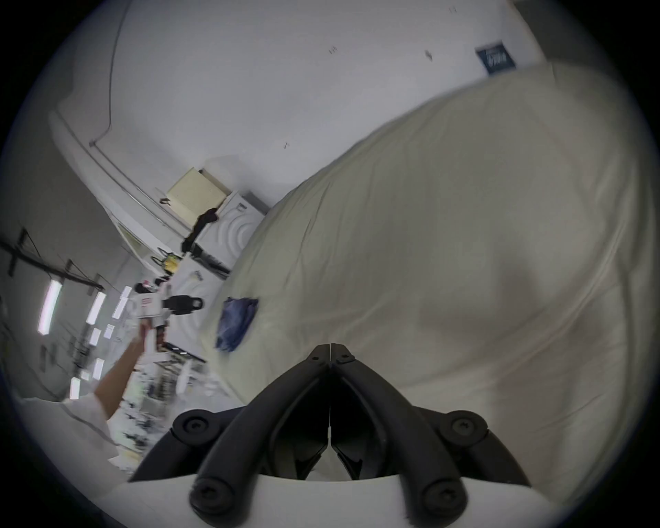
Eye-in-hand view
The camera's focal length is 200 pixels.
What distance separates the spot at pixel x=247, y=135 from the camera in centimetres? Round it. Tell me briefly.
That's 109 cm.

What distance separates the spot at pixel x=353, y=345 from the camera in centimetres? Round it. Tell me briefly.
That's 25 cm.

What distance separates the spot at pixel x=226, y=367 from the camera in centimetres? Round it. Tell me briefly.
That's 50 cm.

What distance separates the spot at pixel x=439, y=341 from the camera in centimetres? Round it. Tell me briefly.
That's 17 cm.

What distance separates the spot at pixel x=371, y=320 from the camera in centimetres? Round it. Tell me briefly.
That's 25 cm.

What distance separates the spot at pixel x=274, y=111 from the camera in centimetres? Round it. Tell me briefly.
That's 90 cm.

So how far is the spot at pixel x=371, y=320 from the spot at pixel x=247, y=135 in centimetres? Round it. Tell me briefly.
About 143 cm apart.

Give me the direct distance from the spot at pixel x=274, y=111 to the spot at pixel x=439, y=341. Report lengths in centimetres. Round it. Tell me briefly.
Estimated: 132 cm.

